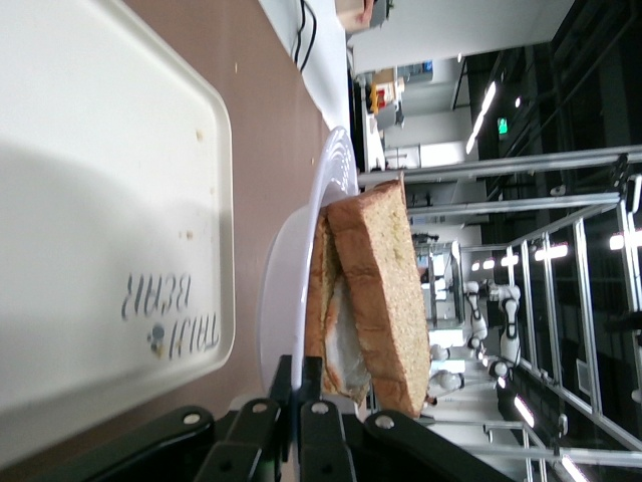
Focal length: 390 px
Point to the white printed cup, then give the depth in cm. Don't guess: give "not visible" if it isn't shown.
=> not visible
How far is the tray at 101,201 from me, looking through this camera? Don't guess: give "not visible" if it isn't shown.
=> 24.7 centimeters.
